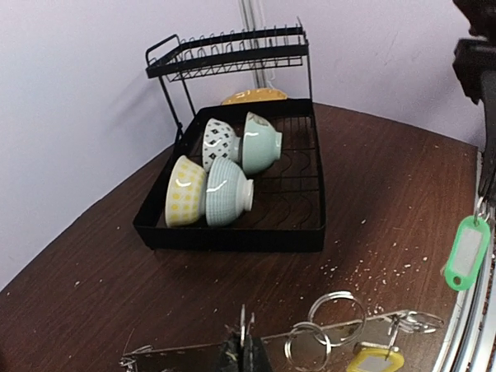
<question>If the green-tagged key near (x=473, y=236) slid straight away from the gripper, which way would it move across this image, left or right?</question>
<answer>Right</answer>
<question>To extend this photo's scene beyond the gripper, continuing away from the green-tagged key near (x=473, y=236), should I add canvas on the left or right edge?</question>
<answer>Left</answer>
